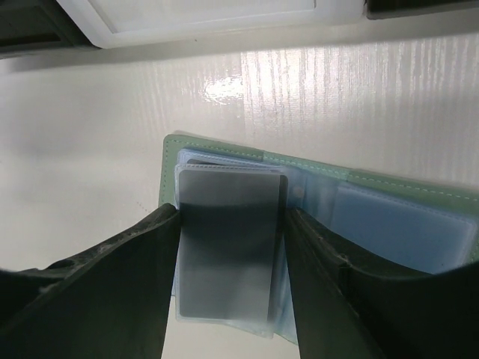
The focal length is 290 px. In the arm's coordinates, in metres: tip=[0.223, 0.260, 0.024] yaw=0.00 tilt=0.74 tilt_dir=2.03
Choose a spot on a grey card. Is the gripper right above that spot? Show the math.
Grey card: at (228, 254)
Where the gripper would land: (232, 213)
Offset right in the picture: about -0.002 m
Offset up in the picture: about -0.022 m
Picture right, in the arm's axes = (cos(yaw), sin(yaw)) = (cos(0.00), sin(0.00)) = (1.000, 0.000)
Picture up, in the arm's axes = (-sin(yaw), cos(yaw)) = (0.000, 1.000)
Move = offset right * picture right + offset up * picture up = -0.002 * (1.000, 0.000) + (-0.022) * (0.000, 1.000) = (-0.002, -0.022) m
New position = tip + move = (0.223, 0.260) + (-0.002, -0.022) = (0.221, 0.238) m
Length of the move = sqrt((-0.002)^2 + (-0.022)^2) = 0.022 m
Lined up (within 0.02 m)? 0.022 >= 0.02, so no
